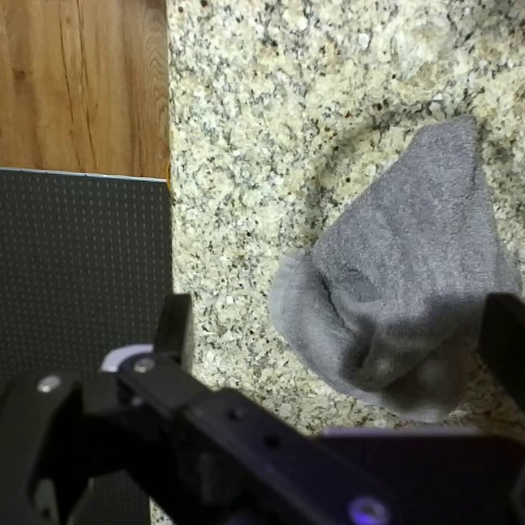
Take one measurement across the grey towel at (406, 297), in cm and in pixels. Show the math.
Physical size ≈ 18.8 cm
Edges: (322, 378), (494, 215)
Size in the image = √((494 - 322)² + (378 - 215)²) = 237 px
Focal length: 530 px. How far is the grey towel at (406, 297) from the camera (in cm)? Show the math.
Distance from the camera = focal length · physical size / size in the image = 530 · 18.8 / 237 = 42.0 cm
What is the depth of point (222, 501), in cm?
10.3
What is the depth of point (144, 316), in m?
1.709
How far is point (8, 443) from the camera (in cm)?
9.1
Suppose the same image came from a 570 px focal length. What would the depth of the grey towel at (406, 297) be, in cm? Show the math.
Distance from the camera = focal length · physical size / size in the image = 570 · 18.8 / 237 = 45.2 cm
